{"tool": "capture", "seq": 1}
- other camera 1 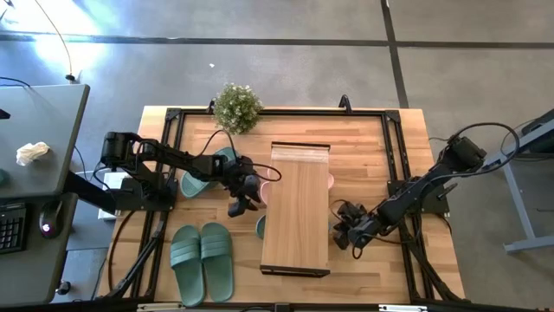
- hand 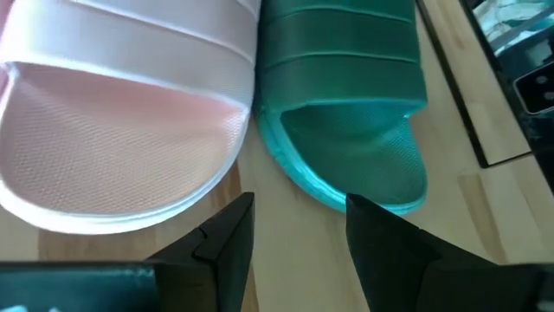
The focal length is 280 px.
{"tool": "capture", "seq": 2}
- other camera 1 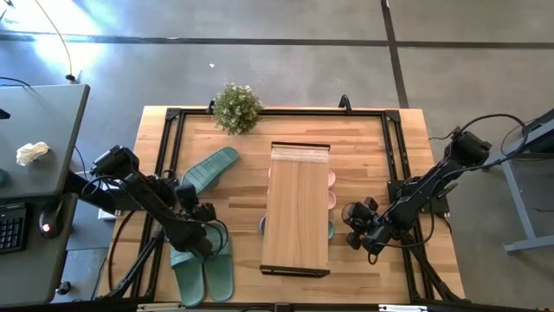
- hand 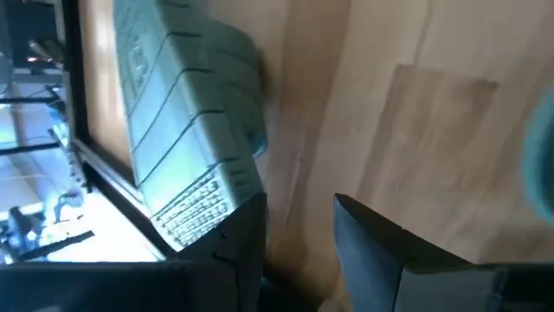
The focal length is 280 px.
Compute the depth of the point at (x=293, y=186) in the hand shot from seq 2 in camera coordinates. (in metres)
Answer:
0.198 m
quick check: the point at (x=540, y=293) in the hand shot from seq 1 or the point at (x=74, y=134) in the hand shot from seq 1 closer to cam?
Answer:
the point at (x=540, y=293) in the hand shot from seq 1
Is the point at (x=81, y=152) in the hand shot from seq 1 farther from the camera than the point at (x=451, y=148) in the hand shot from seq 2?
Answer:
no
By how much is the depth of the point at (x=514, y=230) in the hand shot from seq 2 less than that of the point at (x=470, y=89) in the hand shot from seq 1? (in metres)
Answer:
0.168 m
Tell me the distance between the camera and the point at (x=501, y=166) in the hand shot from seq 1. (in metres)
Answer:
0.264 m
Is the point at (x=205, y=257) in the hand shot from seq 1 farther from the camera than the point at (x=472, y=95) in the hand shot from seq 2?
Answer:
no
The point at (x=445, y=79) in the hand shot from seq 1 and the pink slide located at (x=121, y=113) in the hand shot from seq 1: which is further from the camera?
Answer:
the point at (x=445, y=79) in the hand shot from seq 1
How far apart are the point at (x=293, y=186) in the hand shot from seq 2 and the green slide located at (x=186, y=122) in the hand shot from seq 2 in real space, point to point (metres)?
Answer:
0.090 m
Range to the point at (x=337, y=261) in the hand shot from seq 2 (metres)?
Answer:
0.187 m
